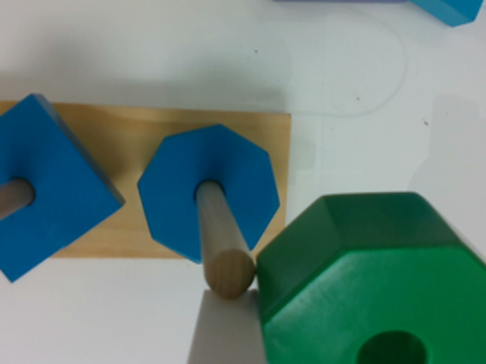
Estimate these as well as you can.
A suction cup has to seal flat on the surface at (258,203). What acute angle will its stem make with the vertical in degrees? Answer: 4°
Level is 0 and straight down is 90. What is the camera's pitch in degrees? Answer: 81°
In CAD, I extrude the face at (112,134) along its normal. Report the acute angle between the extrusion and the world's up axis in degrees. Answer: 1°
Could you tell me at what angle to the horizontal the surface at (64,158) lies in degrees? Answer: 3°
